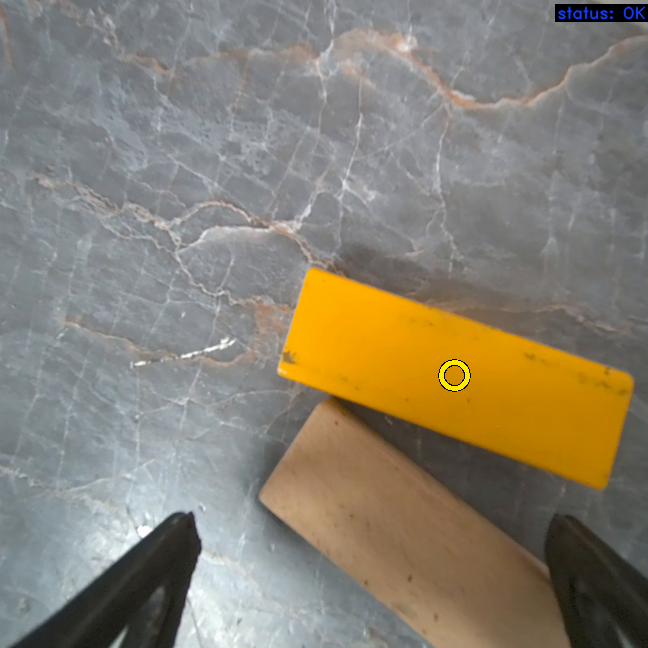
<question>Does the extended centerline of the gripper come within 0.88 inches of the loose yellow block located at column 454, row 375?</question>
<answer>No.</answer>
